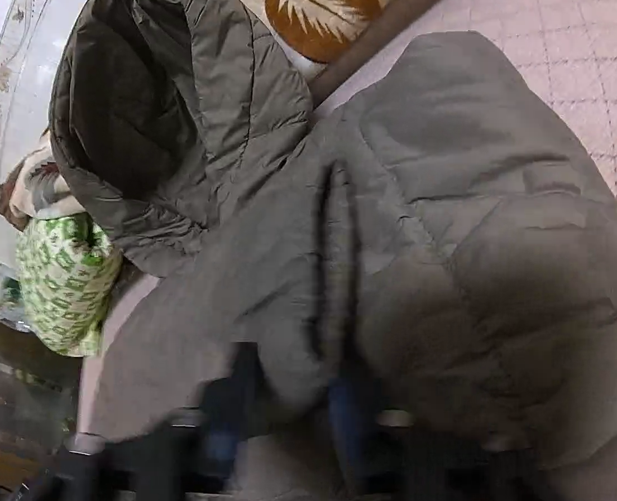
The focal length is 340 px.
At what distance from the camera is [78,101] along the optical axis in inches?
8.80

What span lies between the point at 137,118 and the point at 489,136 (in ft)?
1.015

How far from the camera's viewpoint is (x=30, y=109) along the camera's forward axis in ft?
1.883

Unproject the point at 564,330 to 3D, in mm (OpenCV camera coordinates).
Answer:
(71, 21, 74)

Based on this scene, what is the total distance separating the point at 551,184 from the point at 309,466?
0.477 ft

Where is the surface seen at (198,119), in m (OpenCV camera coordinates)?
(-0.111, -0.137, 0.324)

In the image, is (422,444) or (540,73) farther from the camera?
(540,73)

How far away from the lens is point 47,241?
0.442m

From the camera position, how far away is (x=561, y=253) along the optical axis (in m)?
0.082

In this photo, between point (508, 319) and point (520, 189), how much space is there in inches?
1.72

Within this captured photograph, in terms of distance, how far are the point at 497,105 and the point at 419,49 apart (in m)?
0.050

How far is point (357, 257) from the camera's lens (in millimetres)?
146

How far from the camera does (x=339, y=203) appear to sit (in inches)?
6.59

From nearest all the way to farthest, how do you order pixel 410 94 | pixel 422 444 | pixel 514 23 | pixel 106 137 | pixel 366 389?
pixel 422 444 < pixel 366 389 < pixel 410 94 < pixel 514 23 < pixel 106 137

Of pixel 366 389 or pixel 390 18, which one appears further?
pixel 390 18

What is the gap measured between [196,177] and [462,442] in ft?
1.192

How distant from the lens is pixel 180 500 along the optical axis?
52 millimetres

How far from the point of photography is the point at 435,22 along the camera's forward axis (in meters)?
0.258

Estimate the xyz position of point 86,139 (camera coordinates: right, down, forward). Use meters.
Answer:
(-0.197, -0.103, 0.251)

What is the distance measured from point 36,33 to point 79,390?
3.798 feet

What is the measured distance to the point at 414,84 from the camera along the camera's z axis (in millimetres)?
137

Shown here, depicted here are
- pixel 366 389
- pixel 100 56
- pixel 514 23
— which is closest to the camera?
pixel 366 389

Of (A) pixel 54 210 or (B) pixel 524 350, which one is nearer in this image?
(B) pixel 524 350
